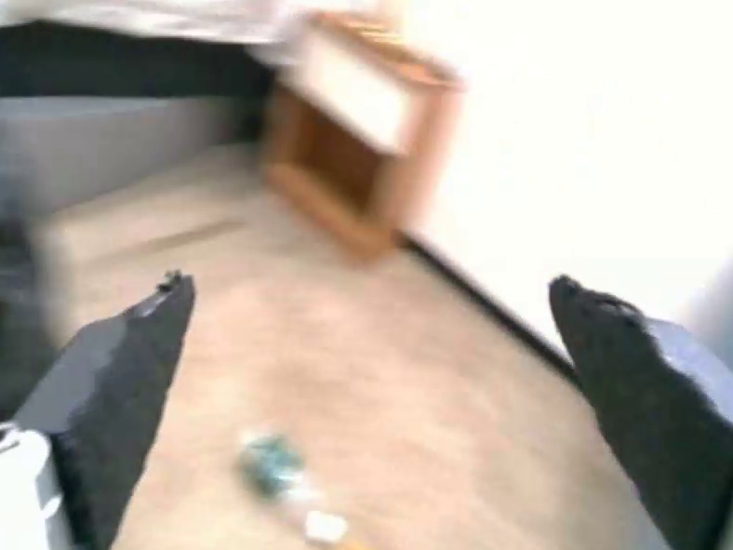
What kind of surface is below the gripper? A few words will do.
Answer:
A beige or tan floor
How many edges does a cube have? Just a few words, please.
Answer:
Twelve edges
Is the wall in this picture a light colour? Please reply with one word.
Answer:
Yes
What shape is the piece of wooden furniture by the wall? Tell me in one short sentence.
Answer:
It is boxy, with straight sides and an open space at the front.
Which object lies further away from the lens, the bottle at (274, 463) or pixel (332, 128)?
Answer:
pixel (332, 128)
